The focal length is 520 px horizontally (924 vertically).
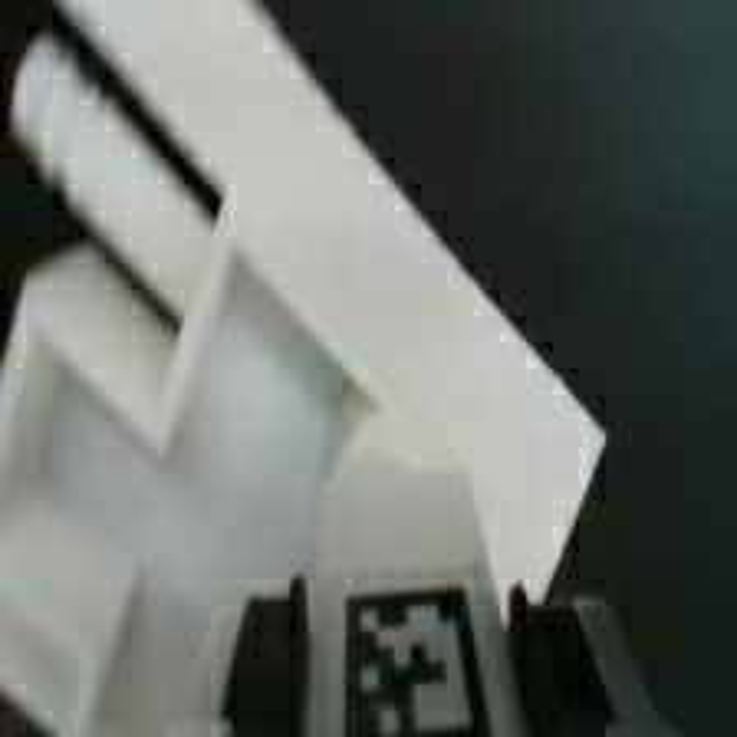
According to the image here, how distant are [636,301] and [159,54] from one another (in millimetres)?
127

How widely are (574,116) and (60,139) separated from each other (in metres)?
0.126

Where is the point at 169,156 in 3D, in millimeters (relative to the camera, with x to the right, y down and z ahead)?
(-52, -30, 133)

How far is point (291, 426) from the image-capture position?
0.145 metres

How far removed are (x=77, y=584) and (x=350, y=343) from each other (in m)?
0.085

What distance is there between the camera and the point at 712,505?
0.156 m

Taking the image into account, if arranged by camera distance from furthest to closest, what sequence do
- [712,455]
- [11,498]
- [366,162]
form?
[712,455] > [11,498] > [366,162]

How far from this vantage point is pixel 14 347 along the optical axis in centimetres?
11.6

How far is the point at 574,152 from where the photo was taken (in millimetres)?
140

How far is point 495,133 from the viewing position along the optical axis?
0.455ft

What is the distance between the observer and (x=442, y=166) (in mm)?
139

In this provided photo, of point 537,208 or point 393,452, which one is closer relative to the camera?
point 393,452

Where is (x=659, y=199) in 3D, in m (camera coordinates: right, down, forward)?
(0.078, -0.025, 0.143)

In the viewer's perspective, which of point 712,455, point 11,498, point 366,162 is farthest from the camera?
point 712,455

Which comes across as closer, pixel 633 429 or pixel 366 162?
pixel 366 162

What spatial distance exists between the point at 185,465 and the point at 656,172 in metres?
0.137

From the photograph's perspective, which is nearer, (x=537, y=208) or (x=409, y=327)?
(x=409, y=327)

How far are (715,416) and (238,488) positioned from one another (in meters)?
0.139

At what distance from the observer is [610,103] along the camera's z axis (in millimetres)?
139

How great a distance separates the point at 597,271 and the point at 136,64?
0.119 metres

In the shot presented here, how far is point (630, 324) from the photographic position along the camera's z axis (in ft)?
0.484

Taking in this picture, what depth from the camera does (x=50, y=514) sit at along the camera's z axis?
144mm

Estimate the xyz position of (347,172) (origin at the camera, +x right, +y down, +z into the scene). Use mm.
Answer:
(-6, -23, 111)
